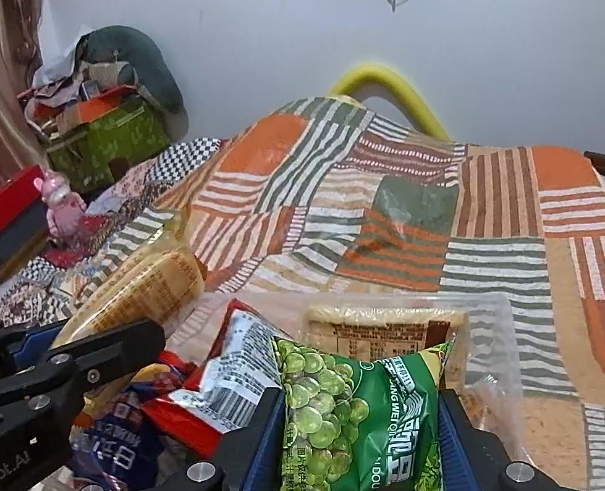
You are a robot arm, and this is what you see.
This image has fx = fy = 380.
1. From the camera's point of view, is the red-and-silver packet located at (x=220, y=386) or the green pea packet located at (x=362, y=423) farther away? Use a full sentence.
Between the green pea packet located at (x=362, y=423) and the red-and-silver packet located at (x=220, y=386), the greater distance from the camera belongs to the red-and-silver packet.
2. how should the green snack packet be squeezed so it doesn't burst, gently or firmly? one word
Gently
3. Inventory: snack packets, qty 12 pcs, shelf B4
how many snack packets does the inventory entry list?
12 pcs
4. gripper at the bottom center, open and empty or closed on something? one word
Closed
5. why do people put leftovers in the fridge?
The cold slows the growth of bacteria, so the food keeps longer.
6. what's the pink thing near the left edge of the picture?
It's a pink bear-like figurine.
